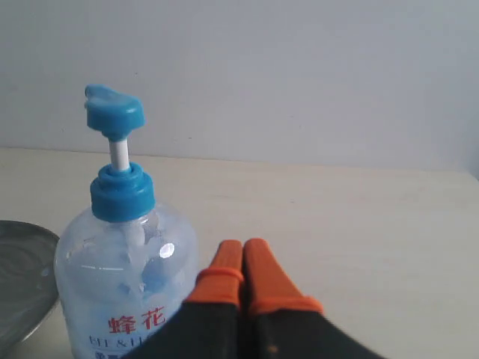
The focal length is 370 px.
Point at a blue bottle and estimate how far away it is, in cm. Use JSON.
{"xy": [123, 277], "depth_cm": 20.4}
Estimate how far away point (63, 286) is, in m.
0.212
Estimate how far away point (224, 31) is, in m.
0.623
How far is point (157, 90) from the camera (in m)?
0.683
